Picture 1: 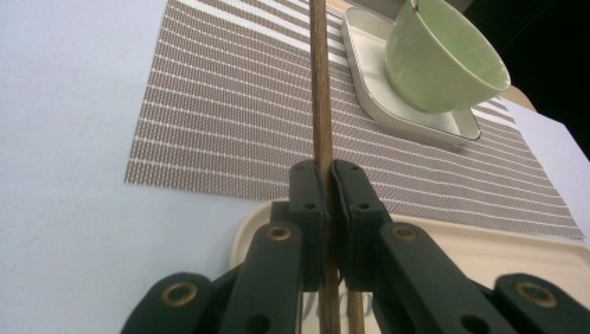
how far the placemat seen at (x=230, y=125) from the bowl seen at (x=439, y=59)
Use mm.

173 mm

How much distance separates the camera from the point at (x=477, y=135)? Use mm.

299 mm

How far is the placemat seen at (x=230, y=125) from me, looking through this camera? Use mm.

187 mm

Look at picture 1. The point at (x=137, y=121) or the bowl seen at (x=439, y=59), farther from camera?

the bowl seen at (x=439, y=59)

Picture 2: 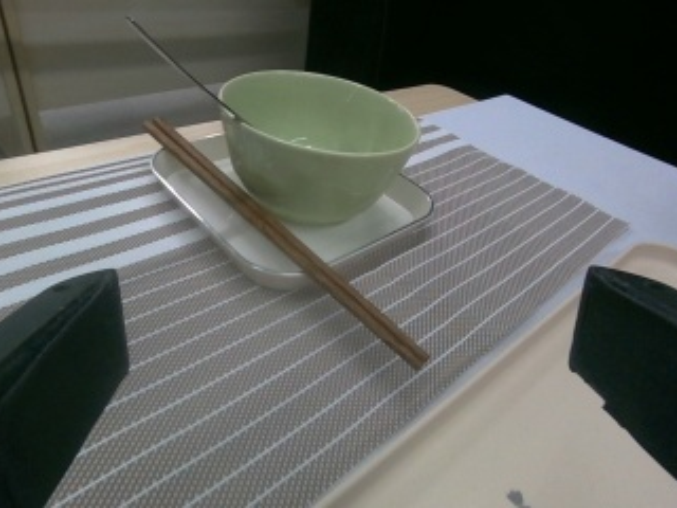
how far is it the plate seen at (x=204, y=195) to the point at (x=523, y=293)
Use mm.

210 mm

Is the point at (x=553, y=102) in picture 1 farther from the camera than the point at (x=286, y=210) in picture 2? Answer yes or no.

yes

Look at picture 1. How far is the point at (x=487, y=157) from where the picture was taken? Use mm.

328 mm

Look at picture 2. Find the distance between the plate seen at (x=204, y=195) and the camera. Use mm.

297 mm

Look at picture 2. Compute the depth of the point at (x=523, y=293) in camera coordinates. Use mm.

287 mm

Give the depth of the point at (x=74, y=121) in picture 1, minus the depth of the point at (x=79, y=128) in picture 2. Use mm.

-1463 mm

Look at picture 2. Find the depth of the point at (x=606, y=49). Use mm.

1159 mm

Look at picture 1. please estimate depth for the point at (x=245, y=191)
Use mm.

169 mm

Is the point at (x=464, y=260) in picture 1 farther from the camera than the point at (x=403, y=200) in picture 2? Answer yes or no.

no

